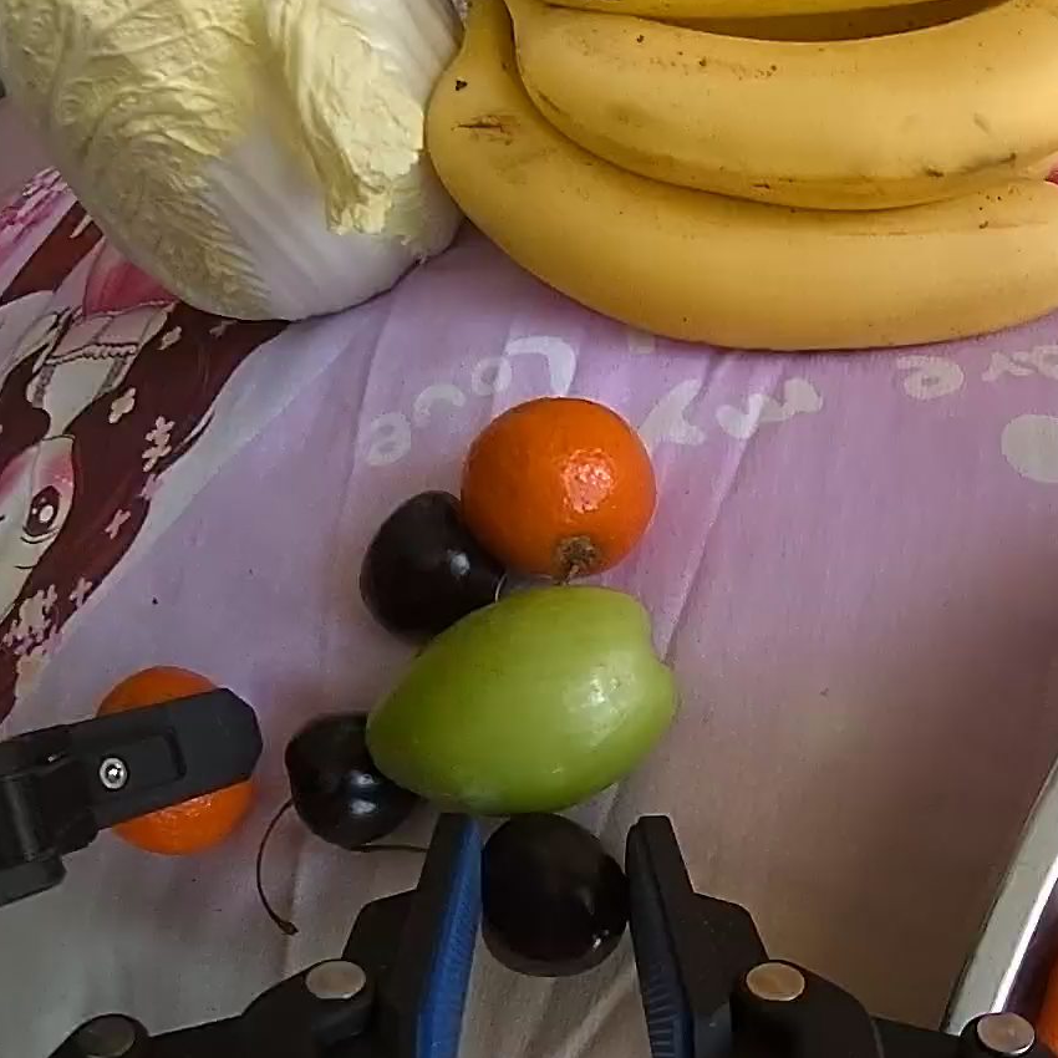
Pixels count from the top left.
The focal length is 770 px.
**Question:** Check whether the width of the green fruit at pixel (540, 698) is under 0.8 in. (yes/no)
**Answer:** no

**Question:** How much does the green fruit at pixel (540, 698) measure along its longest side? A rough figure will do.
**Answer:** 2 in

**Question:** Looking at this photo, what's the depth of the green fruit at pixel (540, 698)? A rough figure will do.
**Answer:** 5 in

